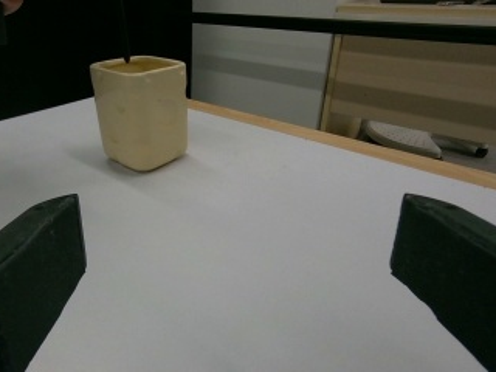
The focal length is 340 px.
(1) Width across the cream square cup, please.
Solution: Somewhere near 97 mm.
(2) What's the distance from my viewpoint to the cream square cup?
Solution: 323 mm, roughly.
